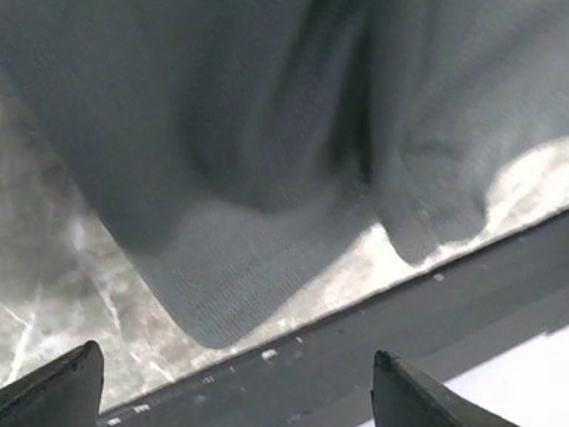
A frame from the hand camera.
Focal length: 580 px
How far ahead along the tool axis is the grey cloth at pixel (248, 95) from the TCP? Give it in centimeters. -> 3.2 centimeters.
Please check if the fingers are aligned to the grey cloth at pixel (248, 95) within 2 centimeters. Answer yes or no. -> No.
